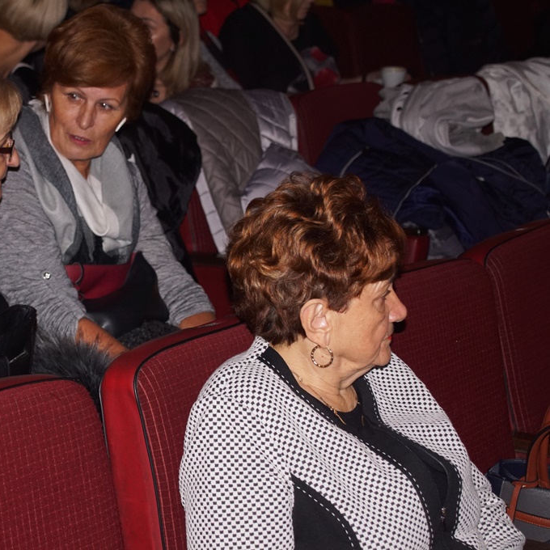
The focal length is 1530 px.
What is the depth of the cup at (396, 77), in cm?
460.0
